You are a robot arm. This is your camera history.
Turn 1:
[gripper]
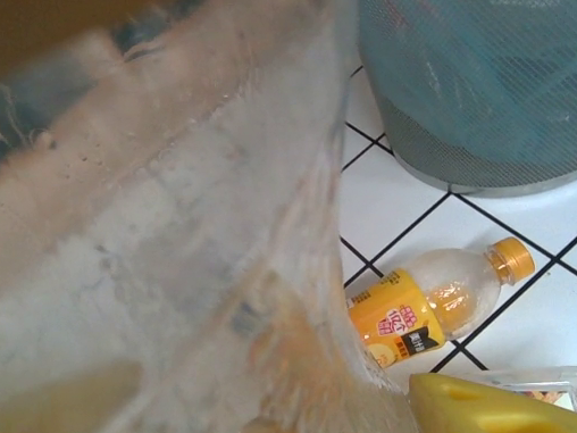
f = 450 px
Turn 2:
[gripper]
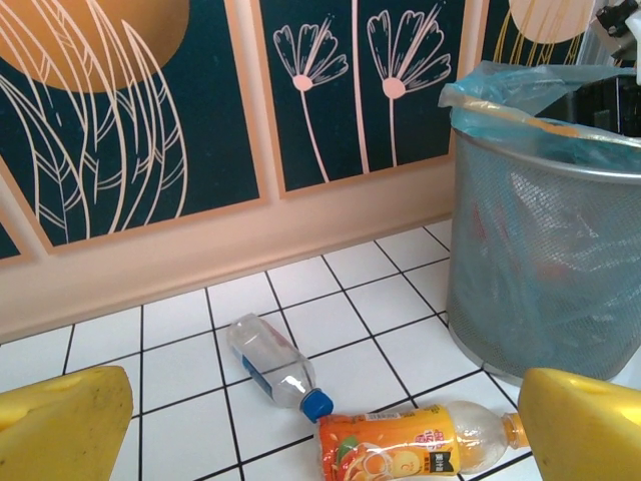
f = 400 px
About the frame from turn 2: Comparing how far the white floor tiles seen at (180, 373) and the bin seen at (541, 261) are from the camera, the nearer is the bin.
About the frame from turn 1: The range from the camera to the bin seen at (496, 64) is 28 cm.
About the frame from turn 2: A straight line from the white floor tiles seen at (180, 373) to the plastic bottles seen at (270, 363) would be 13 cm long.
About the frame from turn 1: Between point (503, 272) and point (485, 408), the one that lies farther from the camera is point (503, 272).
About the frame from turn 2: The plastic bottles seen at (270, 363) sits 47 cm from the camera.
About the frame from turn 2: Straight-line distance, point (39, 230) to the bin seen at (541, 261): 62 cm.
